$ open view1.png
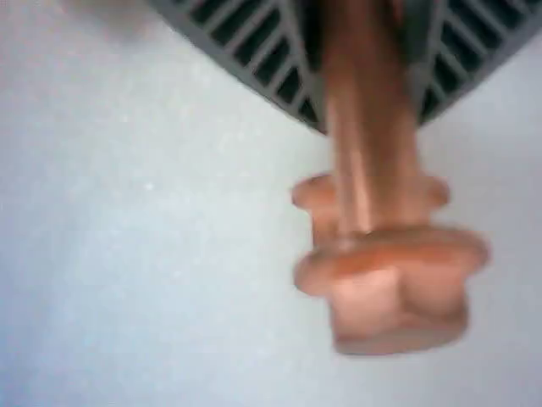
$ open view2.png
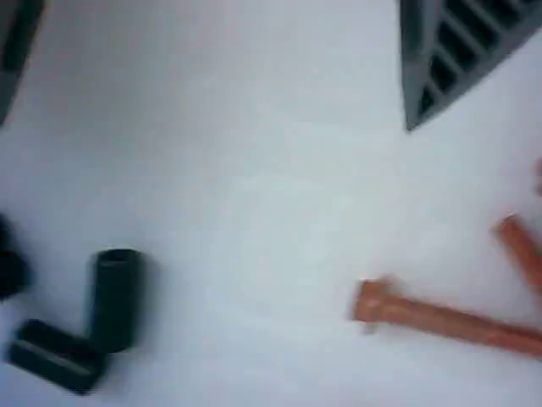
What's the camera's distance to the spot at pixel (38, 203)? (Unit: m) 0.239
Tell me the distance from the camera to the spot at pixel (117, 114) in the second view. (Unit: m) 0.253
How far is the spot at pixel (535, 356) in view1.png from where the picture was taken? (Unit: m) 0.155
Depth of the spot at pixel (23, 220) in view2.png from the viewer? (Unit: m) 0.235
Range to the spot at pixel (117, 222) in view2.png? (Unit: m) 0.246
